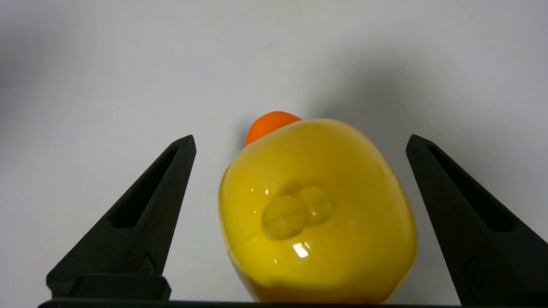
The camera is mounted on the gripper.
Query: depth from camera for the spot at pixel (510,241)
Give it in inches. Just the number.
Result: 2.9
Query: Depth to the spot at pixel (351,22), please. Give it in inches. Just the number.
Result: 8.4
Query: Which has more distance from the camera: the spot at pixel (483,145) or the spot at pixel (467,257)?
Result: spot at pixel (483,145)
Query: How far apart are the spot at pixel (351,22) and the spot at pixel (500,138) in real space, point to point (inches)? Just the number.
Result: 5.1
Query: Tell me the distance between the camera and the spot at pixel (500,138). Give it in inches. Just the number.
Result: 6.8
Query: How far away does the spot at pixel (231,158) sit from the point where this was shot (inches)? Just the number.
Result: 7.6
Query: i need the depth for the spot at pixel (209,286)
Give it in inches. Just the number.
Result: 6.8
